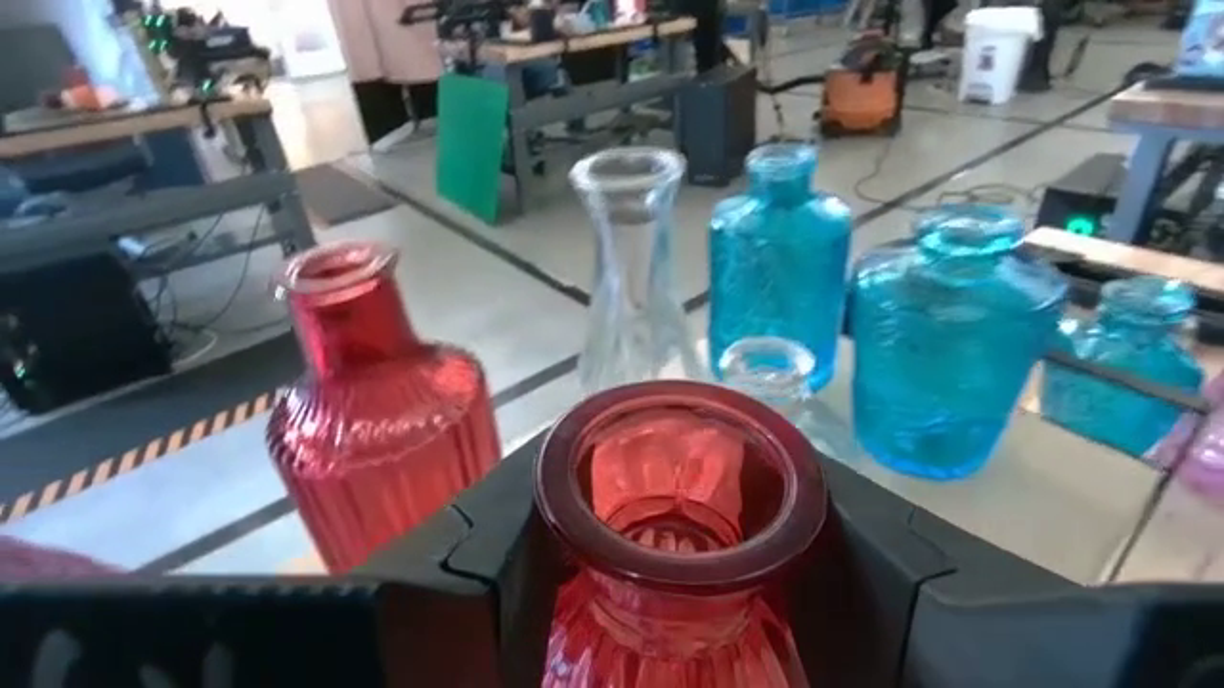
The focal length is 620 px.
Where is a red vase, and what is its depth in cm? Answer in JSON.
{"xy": [379, 423], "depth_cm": 15.1}
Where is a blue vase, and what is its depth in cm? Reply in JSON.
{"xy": [959, 302], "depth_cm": 20.6}
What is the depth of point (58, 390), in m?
2.146
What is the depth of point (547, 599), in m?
0.077
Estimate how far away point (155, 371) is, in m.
2.322
